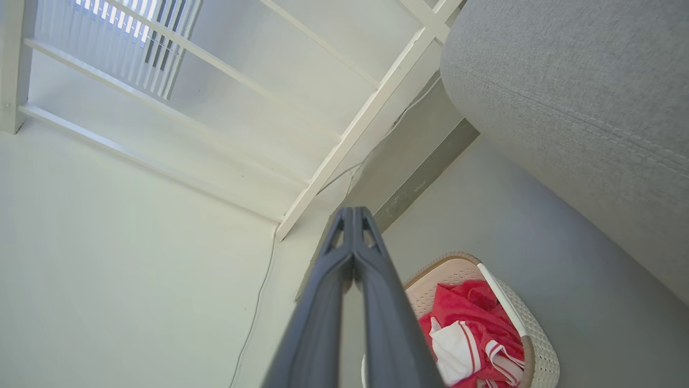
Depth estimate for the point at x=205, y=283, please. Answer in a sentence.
In this image, the depth of the point at x=205, y=283 is roughly 894mm.
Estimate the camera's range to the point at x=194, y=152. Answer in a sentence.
The point at x=194, y=152 has a depth from the camera of 915mm.
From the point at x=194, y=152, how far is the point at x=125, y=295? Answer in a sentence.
Taking depth into account, the point at x=194, y=152 and the point at x=125, y=295 are 496mm apart.
